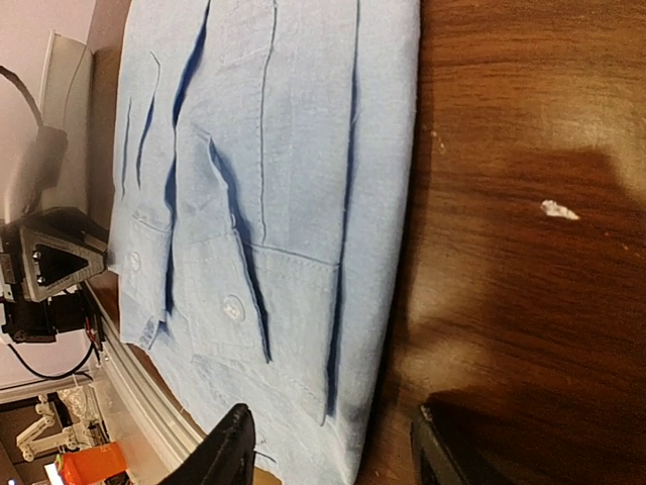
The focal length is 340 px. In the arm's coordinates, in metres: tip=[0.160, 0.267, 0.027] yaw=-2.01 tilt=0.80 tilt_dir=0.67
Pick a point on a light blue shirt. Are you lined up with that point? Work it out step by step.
Light blue shirt: at (265, 111)
Going straight down, the gripper lands at: (350, 413)
Error right in the image ≈ -0.033 m
Error up in the image ≈ 0.096 m
Image right, in the arm's axes = (cos(yaw), sin(yaw)) = (cos(-2.01), sin(-2.01)) = (-0.425, -0.905)
Image up, in the arm's axes = (-sin(yaw), cos(yaw)) = (0.905, -0.425)
Move = error right · image right + error up · image up = -0.033 · (-0.425, -0.905) + 0.096 · (0.905, -0.425) = (0.101, -0.011) m
New position = tip + move = (0.160, 0.267) + (0.101, -0.011) = (0.261, 0.256) m
Distance to move = √(0.101² + (-0.011)²) = 0.102 m
Lined up (within 0.02 m)? 0.102 ≥ 0.02, so no
